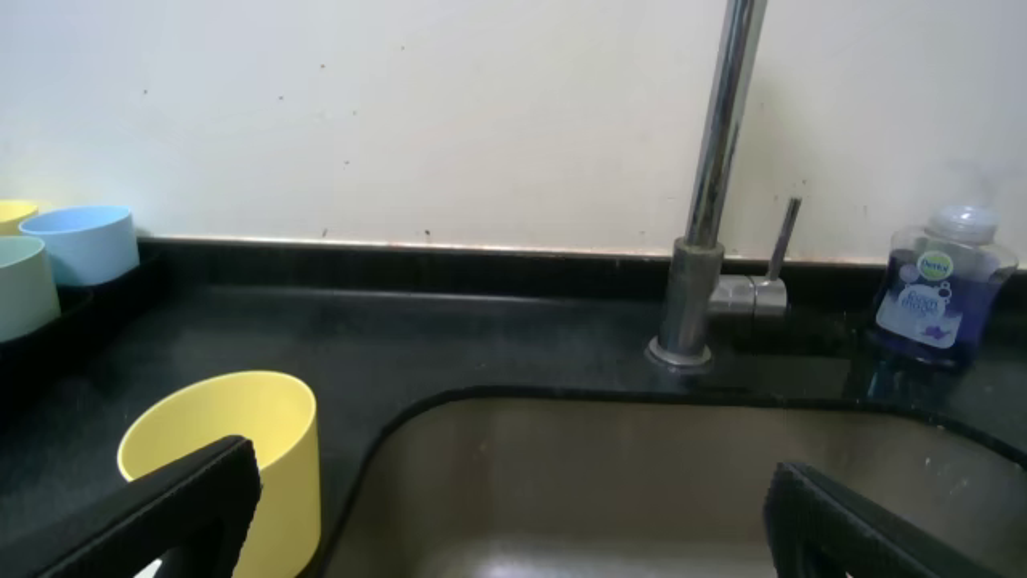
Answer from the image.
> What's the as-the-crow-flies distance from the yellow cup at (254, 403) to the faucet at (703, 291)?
309 mm
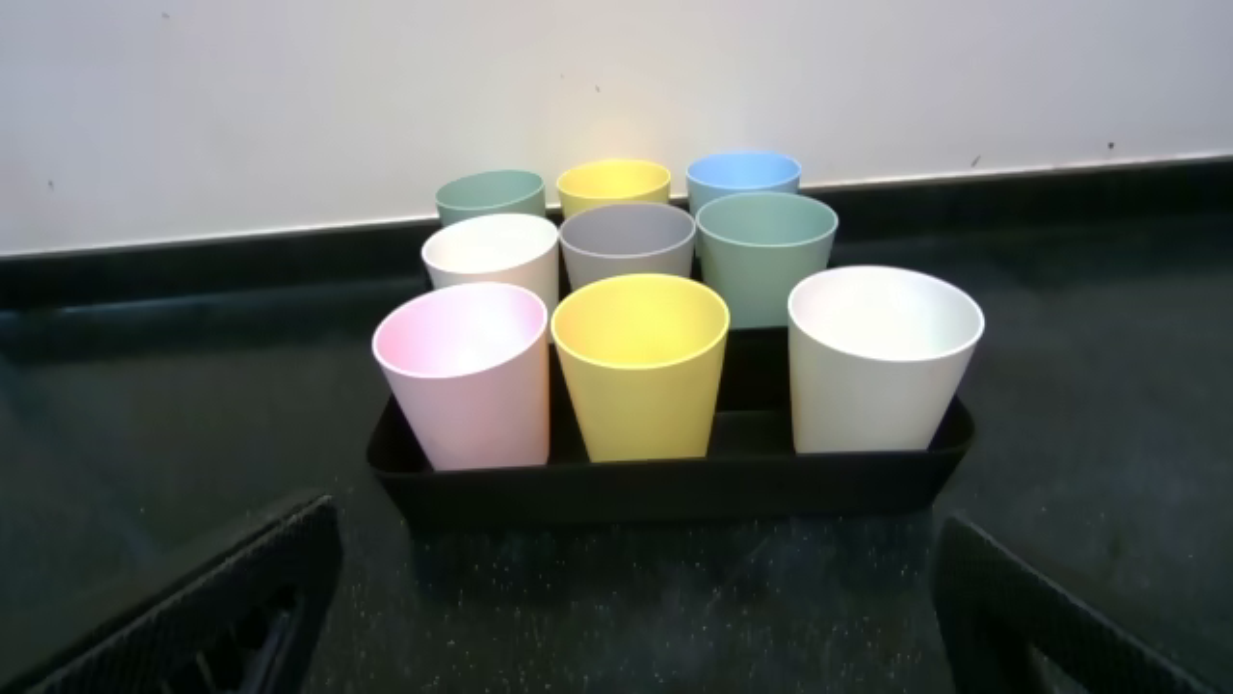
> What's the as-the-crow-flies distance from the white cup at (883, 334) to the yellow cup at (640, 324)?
109 mm
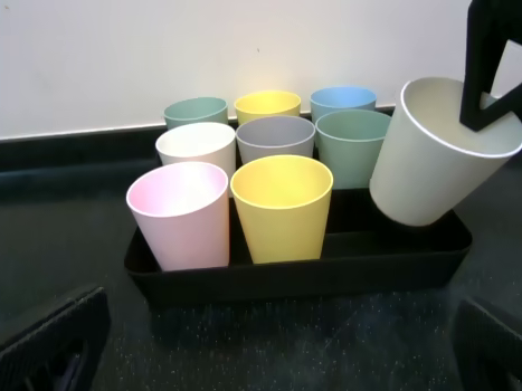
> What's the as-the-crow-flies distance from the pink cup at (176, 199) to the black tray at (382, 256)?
165 mm
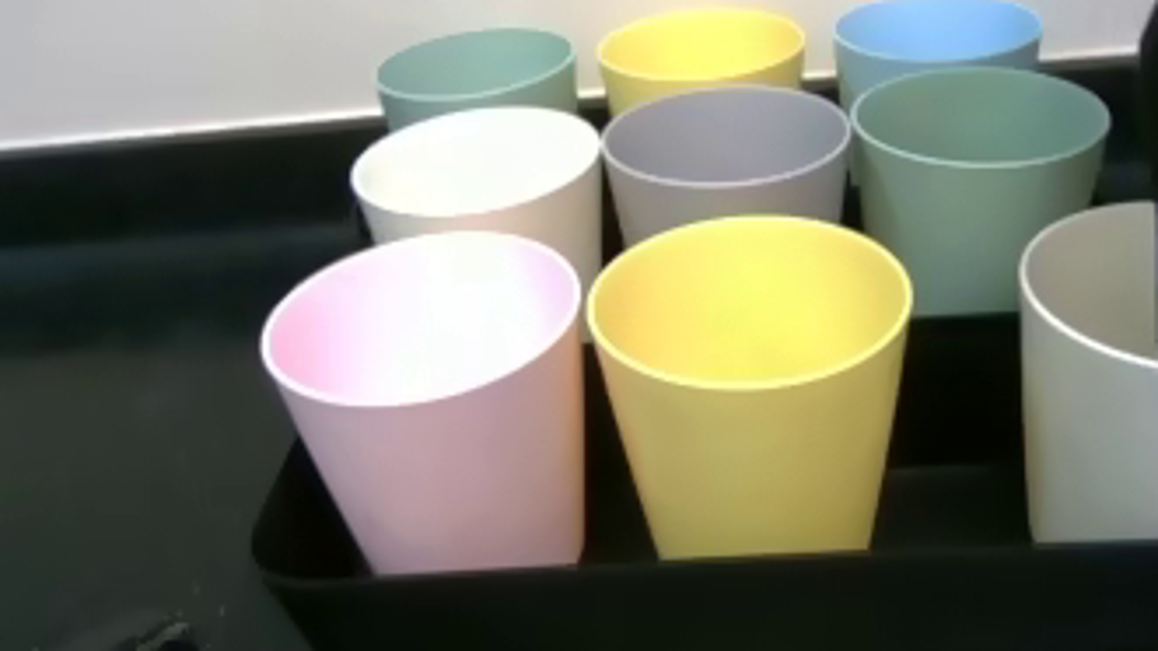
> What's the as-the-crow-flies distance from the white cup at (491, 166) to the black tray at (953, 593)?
195 mm
